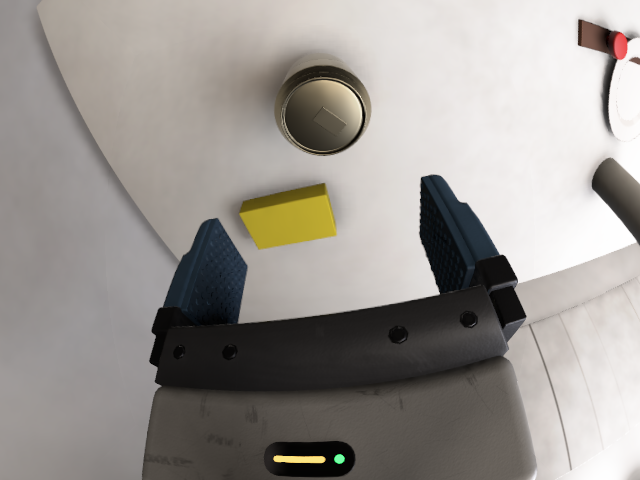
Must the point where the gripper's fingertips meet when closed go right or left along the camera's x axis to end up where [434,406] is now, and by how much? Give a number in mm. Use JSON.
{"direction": "right", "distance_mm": 22}

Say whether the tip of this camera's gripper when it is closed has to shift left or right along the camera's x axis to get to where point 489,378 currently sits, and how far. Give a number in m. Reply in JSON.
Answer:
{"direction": "right", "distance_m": 0.035}

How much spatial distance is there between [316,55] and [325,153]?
0.114 metres

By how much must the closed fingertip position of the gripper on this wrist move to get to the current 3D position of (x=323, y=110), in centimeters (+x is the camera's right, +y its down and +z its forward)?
(0.1, -9.1, 6.0)

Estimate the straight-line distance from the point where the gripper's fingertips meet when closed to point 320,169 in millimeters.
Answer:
257

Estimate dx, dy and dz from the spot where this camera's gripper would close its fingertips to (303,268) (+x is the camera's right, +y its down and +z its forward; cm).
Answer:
(-3.3, 6.1, 39.1)

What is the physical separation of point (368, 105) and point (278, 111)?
0.071m

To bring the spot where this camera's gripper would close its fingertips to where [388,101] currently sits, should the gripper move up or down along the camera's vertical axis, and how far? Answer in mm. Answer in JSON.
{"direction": "up", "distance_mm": 165}

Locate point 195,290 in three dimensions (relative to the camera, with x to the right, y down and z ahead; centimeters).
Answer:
(-4.8, 1.9, 9.6)

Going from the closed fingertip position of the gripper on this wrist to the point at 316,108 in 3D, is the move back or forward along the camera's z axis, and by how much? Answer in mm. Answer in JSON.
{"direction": "forward", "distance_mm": 59}

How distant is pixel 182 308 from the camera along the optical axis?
0.089 metres

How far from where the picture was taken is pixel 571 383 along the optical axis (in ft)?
1.787

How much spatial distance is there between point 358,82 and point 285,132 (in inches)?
2.73

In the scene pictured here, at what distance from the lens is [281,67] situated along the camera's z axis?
0.885 ft

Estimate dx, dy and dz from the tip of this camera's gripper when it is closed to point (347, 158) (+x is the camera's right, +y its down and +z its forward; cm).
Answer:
(3.6, -10.4, 22.8)

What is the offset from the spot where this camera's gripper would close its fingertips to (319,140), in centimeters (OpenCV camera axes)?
(-0.2, -7.3, 7.9)

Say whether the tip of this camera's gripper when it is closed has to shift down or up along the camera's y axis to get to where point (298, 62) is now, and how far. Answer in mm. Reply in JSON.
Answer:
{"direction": "up", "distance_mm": 168}

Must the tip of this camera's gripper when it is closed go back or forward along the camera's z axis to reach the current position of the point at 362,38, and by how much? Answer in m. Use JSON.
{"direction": "forward", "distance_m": 0.115}

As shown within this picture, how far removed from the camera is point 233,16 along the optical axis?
0.220 m

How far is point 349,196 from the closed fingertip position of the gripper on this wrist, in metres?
0.283
